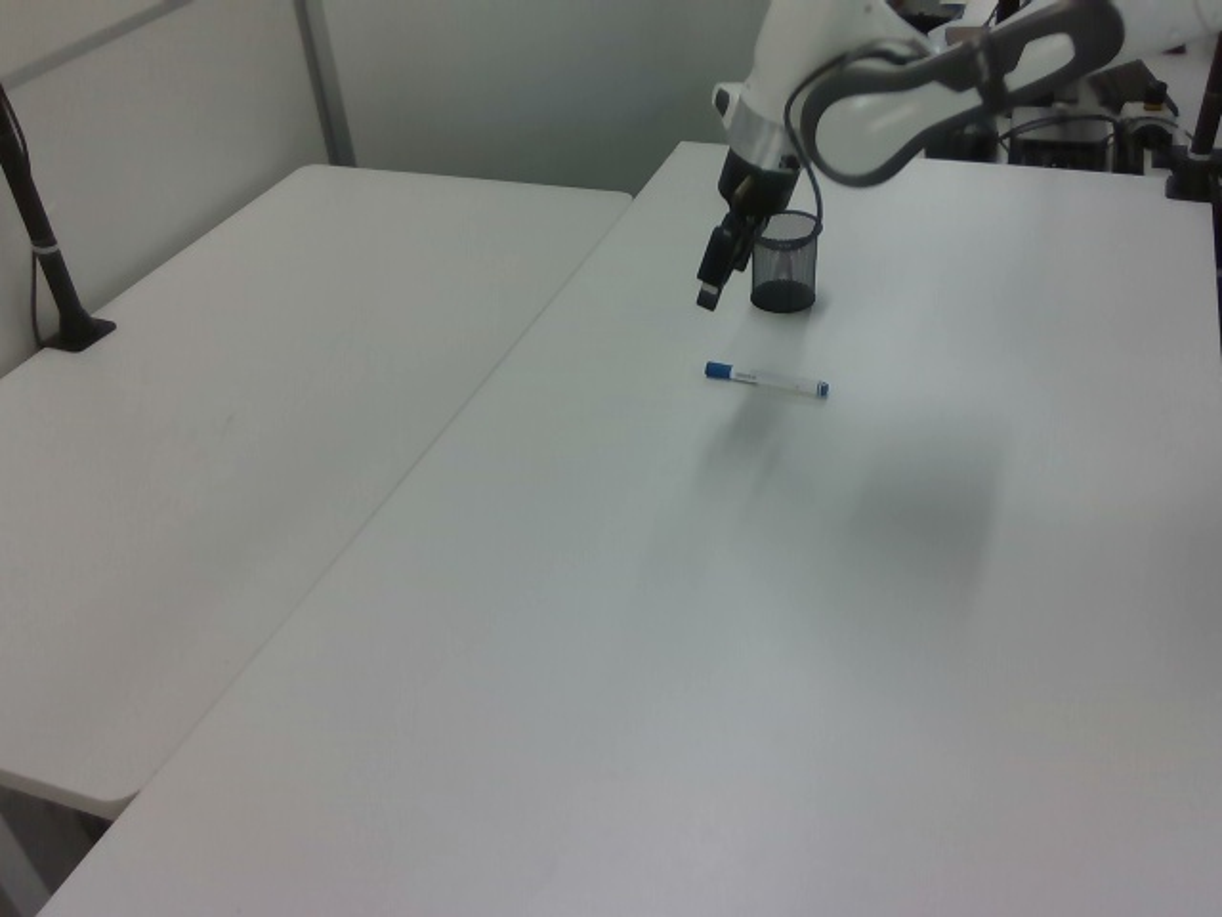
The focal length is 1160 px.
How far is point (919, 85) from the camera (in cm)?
93.1
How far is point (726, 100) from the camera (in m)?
1.14
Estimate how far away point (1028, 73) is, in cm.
90.1
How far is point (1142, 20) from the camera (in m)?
0.88
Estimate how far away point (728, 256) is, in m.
1.15
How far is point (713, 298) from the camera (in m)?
1.21
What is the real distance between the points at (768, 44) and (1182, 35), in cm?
33.7
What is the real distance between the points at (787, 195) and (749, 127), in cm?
8.8
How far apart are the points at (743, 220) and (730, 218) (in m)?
0.01
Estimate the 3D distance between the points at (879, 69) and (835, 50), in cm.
7.7
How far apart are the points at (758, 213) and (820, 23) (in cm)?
19.7
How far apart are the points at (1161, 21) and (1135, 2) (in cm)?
2.7
